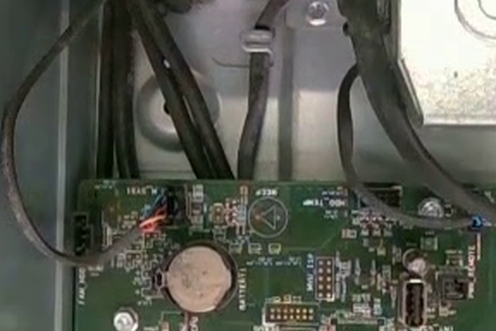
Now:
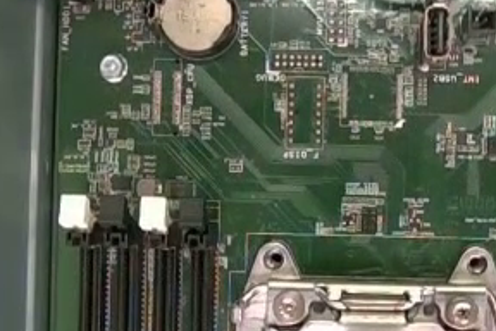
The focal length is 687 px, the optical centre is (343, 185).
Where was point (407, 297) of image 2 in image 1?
out of view
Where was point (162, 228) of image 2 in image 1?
out of view
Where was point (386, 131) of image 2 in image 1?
out of view
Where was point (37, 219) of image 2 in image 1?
out of view
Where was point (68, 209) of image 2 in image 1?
out of view
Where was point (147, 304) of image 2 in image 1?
out of view
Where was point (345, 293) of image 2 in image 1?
out of view
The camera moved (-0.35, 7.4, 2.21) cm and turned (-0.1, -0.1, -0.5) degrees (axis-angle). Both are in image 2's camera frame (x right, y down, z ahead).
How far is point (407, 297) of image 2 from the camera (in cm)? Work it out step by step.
Match in image 1: out of view, so can't triangulate
Depth ≈ 18.3 cm
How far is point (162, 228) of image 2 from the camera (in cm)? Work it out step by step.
Match in image 1: out of view, so can't triangulate
Depth ≈ 17.3 cm
